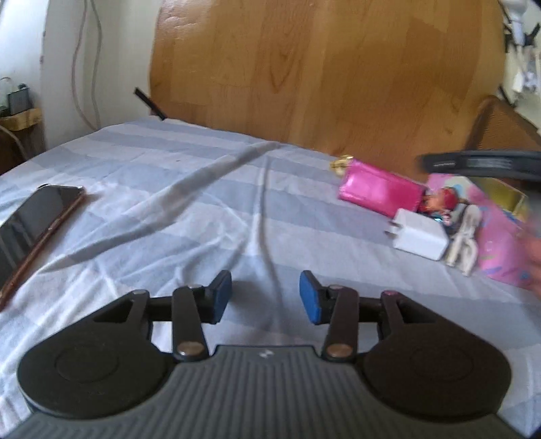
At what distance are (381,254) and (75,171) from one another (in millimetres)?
368

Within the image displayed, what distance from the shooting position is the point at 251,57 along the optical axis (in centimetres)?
39.1

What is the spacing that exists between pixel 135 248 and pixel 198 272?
5.4cm

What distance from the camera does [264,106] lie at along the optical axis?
44.3cm

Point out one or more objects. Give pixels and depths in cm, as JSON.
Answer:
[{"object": "bed sheet", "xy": [202, 202], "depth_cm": 23.7}, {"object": "pink case", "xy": [380, 192], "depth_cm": 26.2}]

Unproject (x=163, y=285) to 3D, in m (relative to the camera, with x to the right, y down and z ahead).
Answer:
(-0.065, 0.044, 0.148)

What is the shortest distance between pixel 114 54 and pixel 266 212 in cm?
54.3

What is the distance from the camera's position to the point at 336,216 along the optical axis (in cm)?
25.6

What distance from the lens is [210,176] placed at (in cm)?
28.3

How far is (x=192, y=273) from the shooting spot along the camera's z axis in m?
0.16

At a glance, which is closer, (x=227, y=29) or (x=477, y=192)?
(x=477, y=192)

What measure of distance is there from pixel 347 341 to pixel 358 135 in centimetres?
46.3

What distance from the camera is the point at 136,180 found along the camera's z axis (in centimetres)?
25.5

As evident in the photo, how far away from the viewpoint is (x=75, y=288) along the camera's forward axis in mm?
127

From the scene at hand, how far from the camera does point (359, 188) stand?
0.27 m

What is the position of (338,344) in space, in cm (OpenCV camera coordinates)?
(2.0, 3.5, 6.0)

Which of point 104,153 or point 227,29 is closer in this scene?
point 104,153

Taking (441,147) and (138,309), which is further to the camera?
(441,147)
